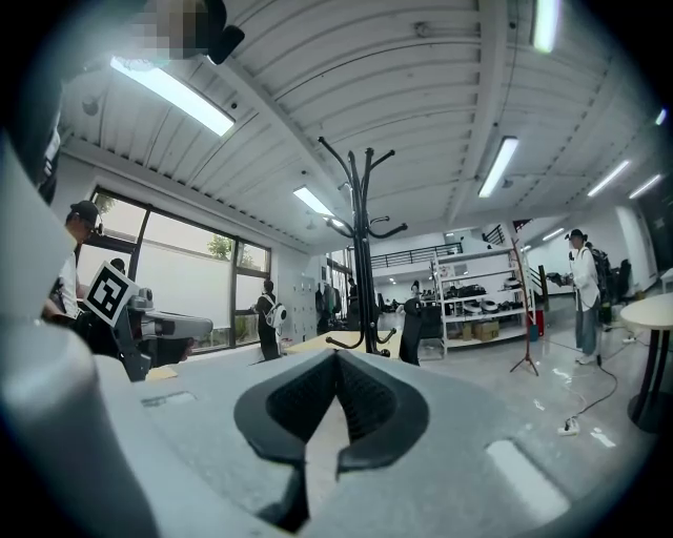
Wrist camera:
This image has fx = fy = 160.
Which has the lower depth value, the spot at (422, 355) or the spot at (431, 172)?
spot at (431, 172)

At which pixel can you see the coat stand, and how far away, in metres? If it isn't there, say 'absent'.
(364, 251), 0.45 m

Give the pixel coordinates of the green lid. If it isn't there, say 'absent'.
absent

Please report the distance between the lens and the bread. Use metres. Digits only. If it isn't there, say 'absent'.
absent

